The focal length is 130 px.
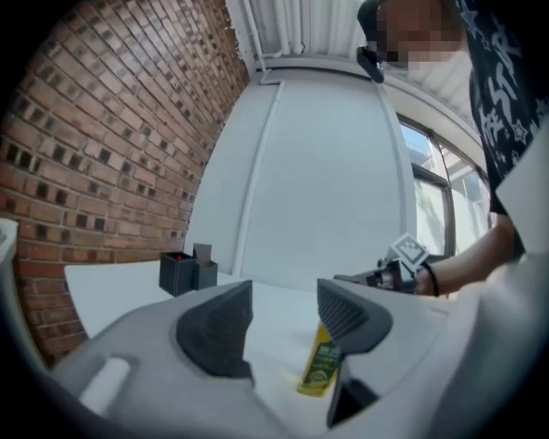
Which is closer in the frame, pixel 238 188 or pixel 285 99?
pixel 238 188

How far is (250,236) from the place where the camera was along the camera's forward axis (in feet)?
2.136

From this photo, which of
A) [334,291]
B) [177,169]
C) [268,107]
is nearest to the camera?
[334,291]

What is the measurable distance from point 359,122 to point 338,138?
0.849 feet

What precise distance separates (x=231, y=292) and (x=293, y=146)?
2.618ft

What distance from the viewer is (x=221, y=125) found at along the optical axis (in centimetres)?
79.3

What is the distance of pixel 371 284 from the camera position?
178 millimetres

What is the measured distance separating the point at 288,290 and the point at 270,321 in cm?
26.9

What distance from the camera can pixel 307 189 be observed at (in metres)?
0.656

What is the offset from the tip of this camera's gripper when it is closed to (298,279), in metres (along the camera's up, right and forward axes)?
(-0.248, 0.083, 0.473)

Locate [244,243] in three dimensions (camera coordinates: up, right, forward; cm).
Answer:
(-13.8, -17.9, 63.5)

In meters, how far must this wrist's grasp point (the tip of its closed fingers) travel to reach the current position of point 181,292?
0.403

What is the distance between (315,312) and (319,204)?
47.8 centimetres

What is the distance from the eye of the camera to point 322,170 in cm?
66.2

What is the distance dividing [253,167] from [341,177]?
1.611 feet

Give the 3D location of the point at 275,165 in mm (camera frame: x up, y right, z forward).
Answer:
(289, -20, 703)

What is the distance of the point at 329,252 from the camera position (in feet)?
1.922

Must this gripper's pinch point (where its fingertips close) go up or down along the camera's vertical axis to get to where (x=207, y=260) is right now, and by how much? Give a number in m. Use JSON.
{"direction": "down", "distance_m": 0.111}

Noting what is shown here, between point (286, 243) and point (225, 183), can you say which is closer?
point (286, 243)

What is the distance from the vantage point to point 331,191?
0.636 meters

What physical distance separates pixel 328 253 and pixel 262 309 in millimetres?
388

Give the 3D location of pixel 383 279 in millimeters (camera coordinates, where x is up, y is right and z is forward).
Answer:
(-108, 179, 174)

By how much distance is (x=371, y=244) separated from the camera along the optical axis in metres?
0.559

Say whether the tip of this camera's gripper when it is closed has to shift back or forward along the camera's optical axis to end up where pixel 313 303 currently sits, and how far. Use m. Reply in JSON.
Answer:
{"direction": "forward", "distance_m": 0.343}

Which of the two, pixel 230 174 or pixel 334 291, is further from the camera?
pixel 230 174

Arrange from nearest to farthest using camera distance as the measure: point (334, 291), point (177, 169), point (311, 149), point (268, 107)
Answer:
point (334, 291), point (177, 169), point (311, 149), point (268, 107)

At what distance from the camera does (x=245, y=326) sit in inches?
3.81
